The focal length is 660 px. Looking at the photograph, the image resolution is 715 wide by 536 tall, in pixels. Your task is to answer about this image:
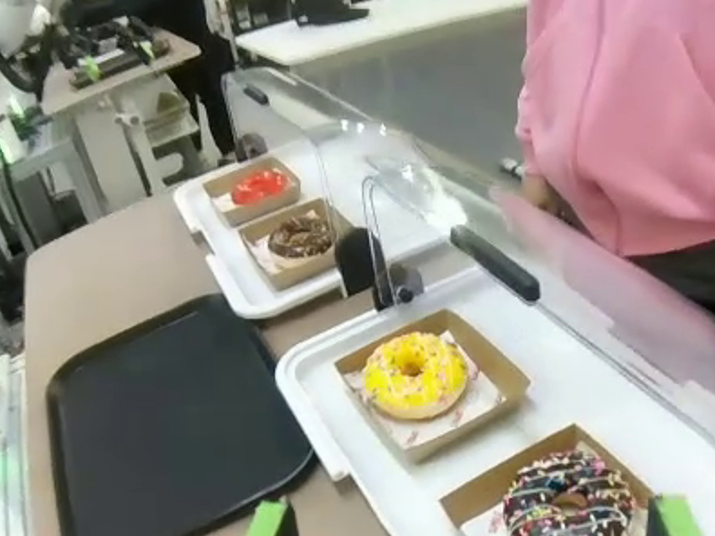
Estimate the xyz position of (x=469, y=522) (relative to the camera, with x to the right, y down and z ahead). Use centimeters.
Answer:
(8.0, 18.7, 45.5)

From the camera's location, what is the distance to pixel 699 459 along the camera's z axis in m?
0.440

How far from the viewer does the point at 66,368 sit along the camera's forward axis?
79.5 cm

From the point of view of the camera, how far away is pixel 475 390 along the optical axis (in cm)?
56.6

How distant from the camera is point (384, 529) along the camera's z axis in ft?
1.592

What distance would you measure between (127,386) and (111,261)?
34.4cm

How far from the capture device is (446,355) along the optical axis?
1.885ft

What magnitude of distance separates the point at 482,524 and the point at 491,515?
10 millimetres

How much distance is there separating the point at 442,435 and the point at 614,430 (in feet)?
0.461

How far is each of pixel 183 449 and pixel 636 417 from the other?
0.435 metres

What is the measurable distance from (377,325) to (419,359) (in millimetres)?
95

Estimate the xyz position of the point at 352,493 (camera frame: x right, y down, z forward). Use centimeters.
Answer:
(-0.7, 18.6, 52.6)

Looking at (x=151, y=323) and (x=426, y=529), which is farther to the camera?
(x=151, y=323)

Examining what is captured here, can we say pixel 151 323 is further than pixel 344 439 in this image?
Yes

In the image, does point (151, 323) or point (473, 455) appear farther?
point (151, 323)

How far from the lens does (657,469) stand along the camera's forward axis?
1.460 feet

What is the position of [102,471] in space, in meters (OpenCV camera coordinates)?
(-0.269, 0.205, 0.631)

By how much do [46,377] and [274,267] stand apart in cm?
34.1

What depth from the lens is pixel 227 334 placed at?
0.778m

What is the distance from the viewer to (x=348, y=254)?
72.0 centimetres

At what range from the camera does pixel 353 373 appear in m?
0.630
